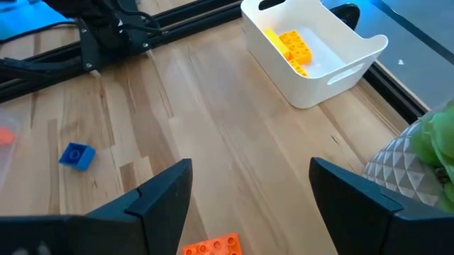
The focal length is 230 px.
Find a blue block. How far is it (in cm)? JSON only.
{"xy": [78, 156], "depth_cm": 32.3}
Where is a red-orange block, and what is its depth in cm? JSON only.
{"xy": [223, 245], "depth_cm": 25.4}
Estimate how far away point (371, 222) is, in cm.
6.6
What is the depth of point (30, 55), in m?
0.472
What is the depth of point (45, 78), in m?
0.406
